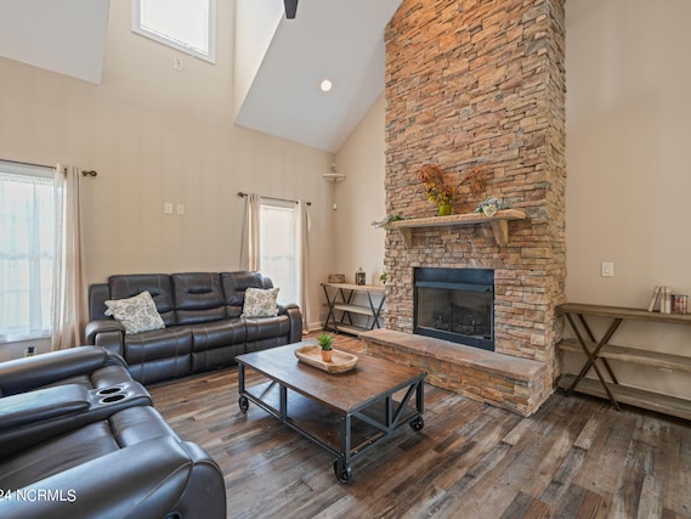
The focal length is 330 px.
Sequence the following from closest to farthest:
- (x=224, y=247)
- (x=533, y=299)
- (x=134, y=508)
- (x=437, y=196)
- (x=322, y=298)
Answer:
(x=134, y=508)
(x=533, y=299)
(x=437, y=196)
(x=224, y=247)
(x=322, y=298)

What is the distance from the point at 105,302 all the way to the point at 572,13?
5.51 m

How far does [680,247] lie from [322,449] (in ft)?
10.5

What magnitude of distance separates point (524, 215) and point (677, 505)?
2.01 m

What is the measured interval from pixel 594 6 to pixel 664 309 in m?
2.80

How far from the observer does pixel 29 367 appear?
6.73 ft

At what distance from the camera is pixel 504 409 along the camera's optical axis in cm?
273

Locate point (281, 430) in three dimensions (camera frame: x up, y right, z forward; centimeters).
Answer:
(-126, -47, 246)

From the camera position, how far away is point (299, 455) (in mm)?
2163

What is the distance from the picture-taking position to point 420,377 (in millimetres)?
2319

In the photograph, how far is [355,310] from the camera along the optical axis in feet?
16.6

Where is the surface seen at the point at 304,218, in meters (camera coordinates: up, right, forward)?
(0.67, -0.66, 5.46)

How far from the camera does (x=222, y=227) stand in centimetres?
475

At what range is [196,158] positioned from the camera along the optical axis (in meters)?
4.49

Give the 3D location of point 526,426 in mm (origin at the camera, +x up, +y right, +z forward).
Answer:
(-1261, 1375, 2473)

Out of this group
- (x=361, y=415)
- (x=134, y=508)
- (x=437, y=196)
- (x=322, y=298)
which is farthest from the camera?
(x=322, y=298)

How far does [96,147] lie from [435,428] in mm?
4438

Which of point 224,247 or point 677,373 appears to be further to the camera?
point 224,247

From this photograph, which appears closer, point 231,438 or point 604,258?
point 231,438

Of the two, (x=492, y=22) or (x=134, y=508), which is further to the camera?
(x=492, y=22)

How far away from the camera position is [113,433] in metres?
1.58

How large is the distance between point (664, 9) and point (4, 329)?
21.5ft

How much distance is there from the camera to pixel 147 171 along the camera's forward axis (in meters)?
4.11
